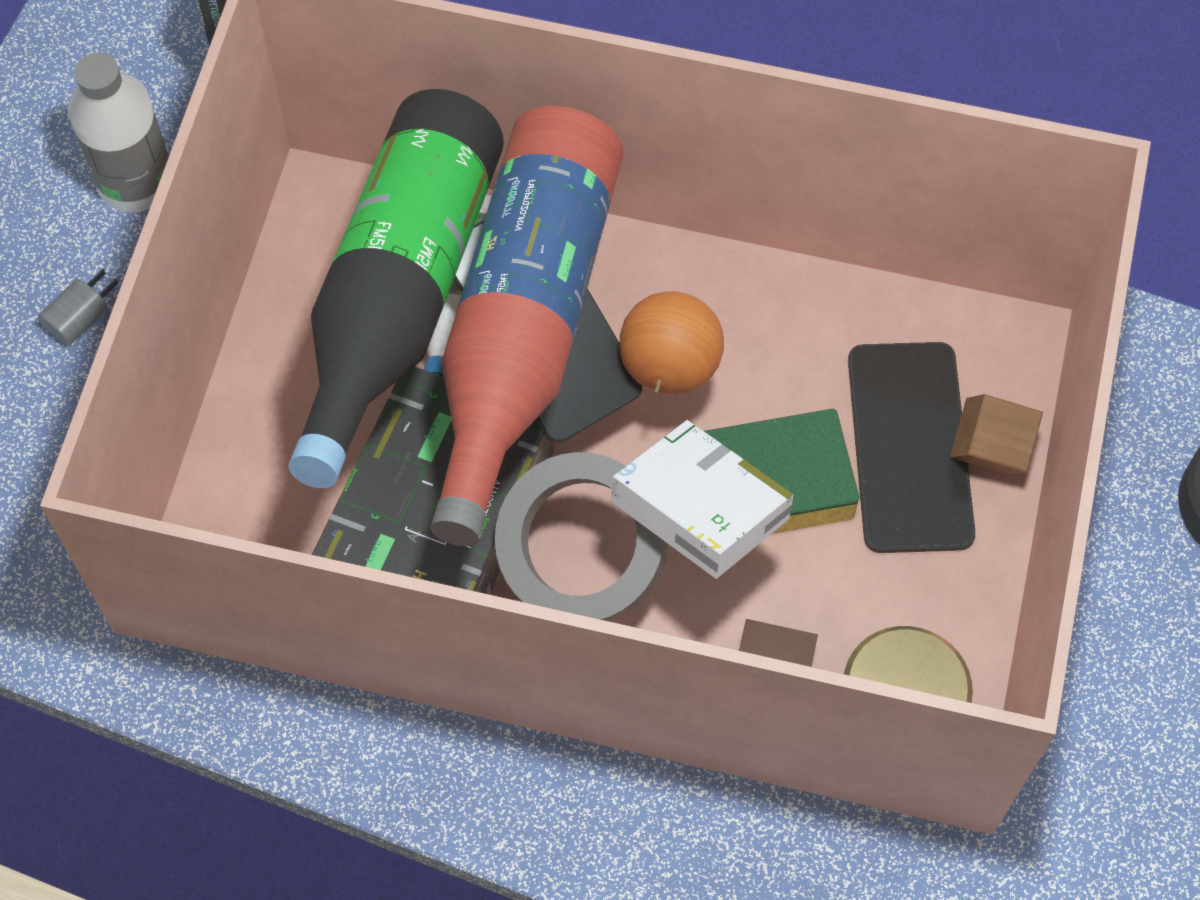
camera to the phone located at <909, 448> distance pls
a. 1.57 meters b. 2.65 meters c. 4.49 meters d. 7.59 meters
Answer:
a
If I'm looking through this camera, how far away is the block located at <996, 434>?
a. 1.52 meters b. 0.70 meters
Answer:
a
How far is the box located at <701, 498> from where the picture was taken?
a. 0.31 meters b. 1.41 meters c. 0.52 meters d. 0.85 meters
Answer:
b
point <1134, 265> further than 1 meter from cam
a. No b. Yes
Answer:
b
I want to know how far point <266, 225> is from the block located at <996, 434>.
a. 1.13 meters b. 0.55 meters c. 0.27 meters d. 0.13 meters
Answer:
b
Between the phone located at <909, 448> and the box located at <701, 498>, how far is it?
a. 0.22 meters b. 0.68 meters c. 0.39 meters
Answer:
a
